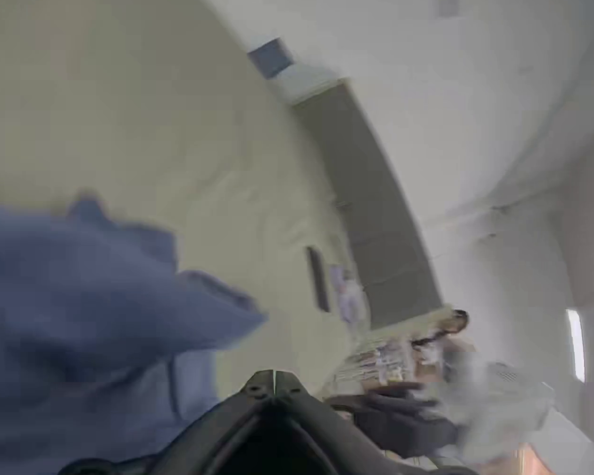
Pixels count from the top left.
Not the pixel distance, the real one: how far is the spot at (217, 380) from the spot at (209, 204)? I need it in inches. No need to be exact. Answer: 7 inches
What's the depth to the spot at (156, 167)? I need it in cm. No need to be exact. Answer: 21 centimeters
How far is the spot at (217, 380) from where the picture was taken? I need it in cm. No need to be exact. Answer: 20 centimeters
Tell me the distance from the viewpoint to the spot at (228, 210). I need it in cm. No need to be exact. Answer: 32 centimeters
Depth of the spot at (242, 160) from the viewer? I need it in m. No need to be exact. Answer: 0.41 meters
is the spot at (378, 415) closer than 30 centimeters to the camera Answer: yes
